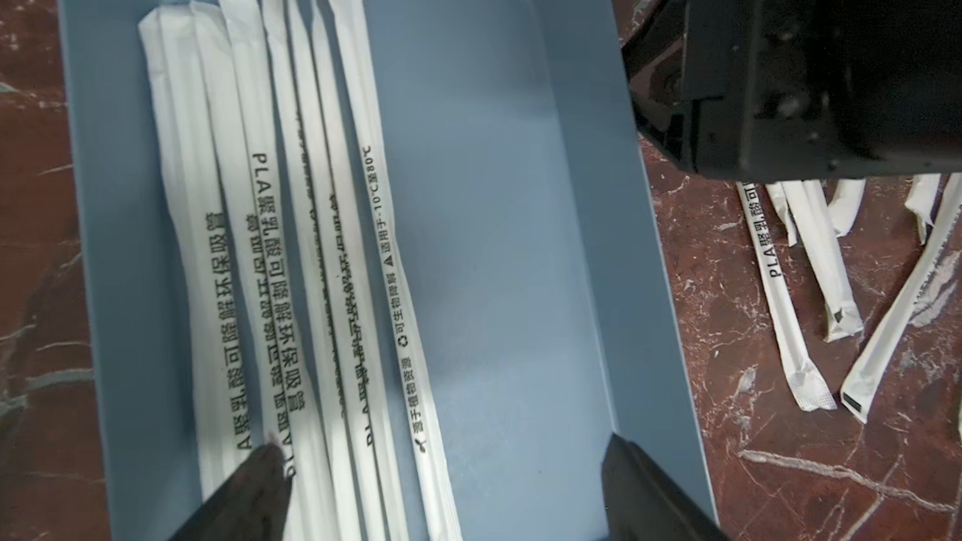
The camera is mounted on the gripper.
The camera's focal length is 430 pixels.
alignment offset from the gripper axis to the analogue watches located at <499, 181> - can't see any analogue watches
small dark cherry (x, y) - not in this picture
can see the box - yes
